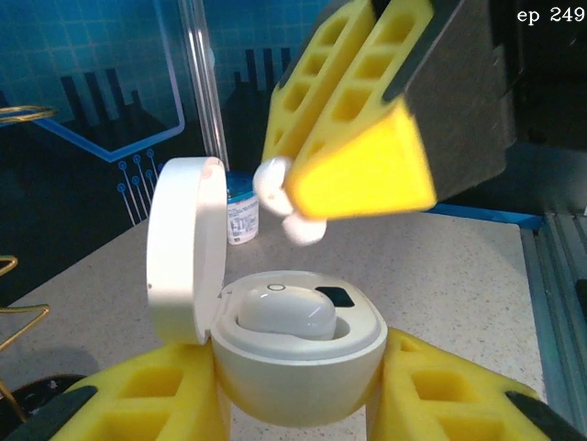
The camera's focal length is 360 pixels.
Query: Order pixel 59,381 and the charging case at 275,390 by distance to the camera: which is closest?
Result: The charging case at 275,390.
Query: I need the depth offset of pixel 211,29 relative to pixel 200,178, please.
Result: ~71.2 centimetres.
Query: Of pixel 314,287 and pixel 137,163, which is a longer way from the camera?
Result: Pixel 137,163.
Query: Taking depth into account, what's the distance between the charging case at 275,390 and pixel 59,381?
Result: ~43.4 centimetres.
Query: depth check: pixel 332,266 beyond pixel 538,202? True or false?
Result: False.
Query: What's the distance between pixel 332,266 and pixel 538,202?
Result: ~42.0 centimetres.
